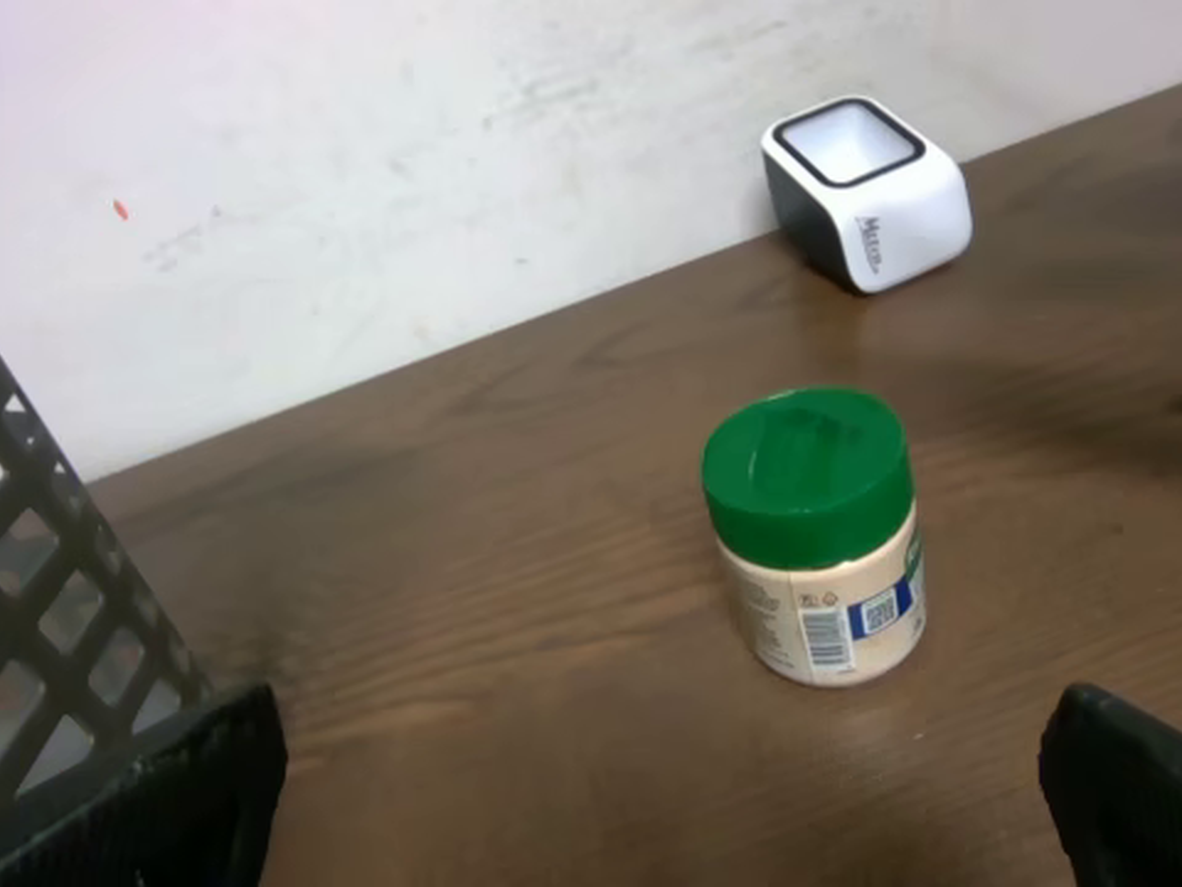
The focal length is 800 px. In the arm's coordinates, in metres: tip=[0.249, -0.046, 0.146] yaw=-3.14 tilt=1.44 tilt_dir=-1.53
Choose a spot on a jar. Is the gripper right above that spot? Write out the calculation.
Jar: at (821, 528)
Going straight down, the gripper lands: below the image
Error right in the image ~ 0.028 m
Error up in the image ~ 0.123 m
Image right, in the arm's axes = (cos(yaw), sin(yaw)) = (cos(-3.14), sin(-3.14)) = (-1.000, -0.002)
Image up, in the arm's axes = (-sin(yaw), cos(yaw)) = (0.002, -1.000)
Move = error right * image right + error up * image up = 0.028 * (-1.000, -0.002) + 0.123 * (0.002, -1.000) = (-0.028, -0.123) m
Target = tip + move = (0.249, -0.046) + (-0.028, -0.123) = (0.221, -0.169) m
Distance to move = sqrt((-0.028)**2 + (-0.123)**2) = 0.126 m
Lined up (within 0.02 m)? 0.126 >= 0.02, so no
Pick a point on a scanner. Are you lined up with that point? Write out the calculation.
Scanner: at (865, 193)
Going straight down, the gripper lands: below the image
Error right in the image ~ 0.102 m
Error up in the image ~ 0.414 m
Image right, in the arm's axes = (cos(yaw), sin(yaw)) = (cos(-3.14), sin(-3.14)) = (-1.000, -0.002)
Image up, in the arm's axes = (-sin(yaw), cos(yaw)) = (0.002, -1.000)
Move = error right * image right + error up * image up = 0.102 * (-1.000, -0.002) + 0.414 * (0.002, -1.000) = (-0.101, -0.414) m
Target = tip + move = (0.249, -0.046) + (-0.101, -0.414) = (0.148, -0.460) m
Distance to move = sqrt((-0.101)**2 + (-0.414)**2) = 0.426 m
Lined up (within 0.02 m)? 0.426 >= 0.02, so no
